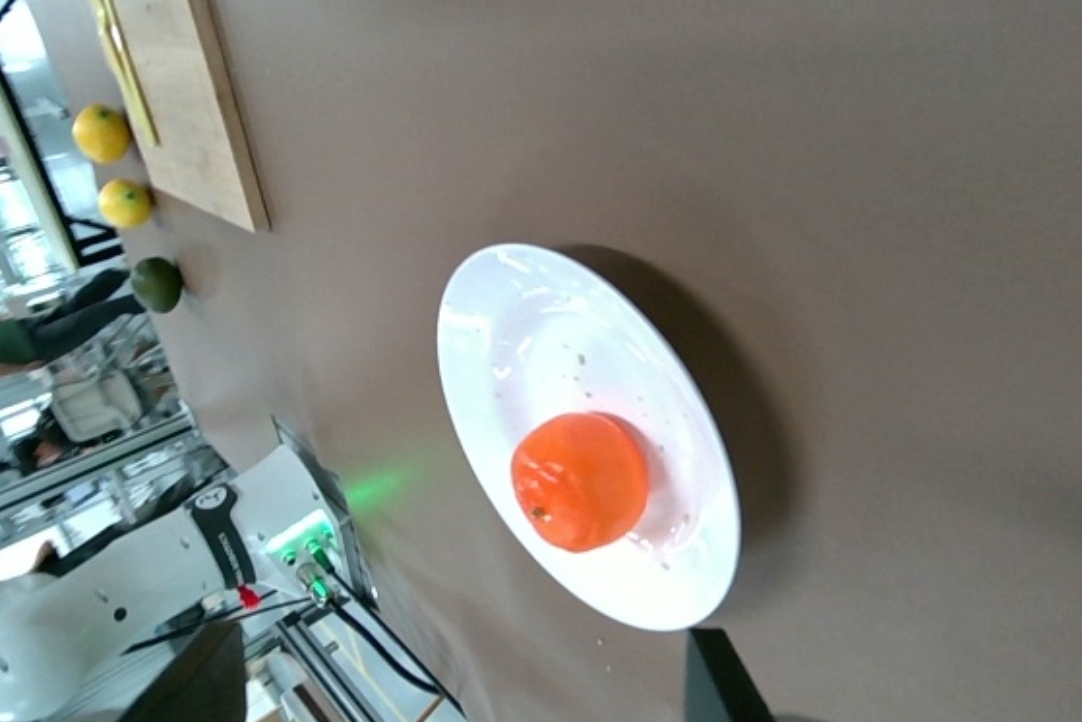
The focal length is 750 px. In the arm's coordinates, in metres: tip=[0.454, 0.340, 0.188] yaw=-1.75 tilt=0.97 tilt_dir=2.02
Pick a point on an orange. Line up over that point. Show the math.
Orange: at (579, 481)
Where the gripper would land: (880, 342)
Offset right in the picture ≈ -0.099 m
Offset up in the picture ≈ -0.110 m
Picture right, in the arm's axes = (cos(yaw), sin(yaw)) = (cos(-1.75), sin(-1.75)) = (-0.178, -0.984)
Picture up, in the arm's axes = (-sin(yaw), cos(yaw)) = (0.984, -0.178)
Move = offset right × picture right + offset up × picture up = -0.099 × (-0.178, -0.984) + (-0.110) × (0.984, -0.178) = (-0.091, 0.117) m
Target = tip + move = (0.454, 0.340) + (-0.091, 0.117) = (0.363, 0.457) m
Length of the move = √((-0.091)² + 0.117²) = 0.148 m
Lined up before moving (within 0.02 m)? 0.148 ≥ 0.02, so no
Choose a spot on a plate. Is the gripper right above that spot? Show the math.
Plate: at (517, 330)
Where the gripper would land: (880, 342)
Offset right in the picture ≈ -0.186 m
Offset up in the picture ≈ -0.082 m
Picture right, in the arm's axes = (cos(yaw), sin(yaw)) = (cos(-1.75), sin(-1.75)) = (-0.178, -0.984)
Picture up, in the arm's axes = (-sin(yaw), cos(yaw)) = (0.984, -0.178)
Move = offset right × picture right + offset up × picture up = -0.186 × (-0.178, -0.984) + (-0.082) × (0.984, -0.178) = (-0.048, 0.198) m
Target = tip + move = (0.454, 0.340) + (-0.048, 0.198) = (0.406, 0.538) m
Length of the move = √((-0.048)² + 0.198²) = 0.204 m
Lined up (within 0.02 m)? 0.204 ≥ 0.02, so no
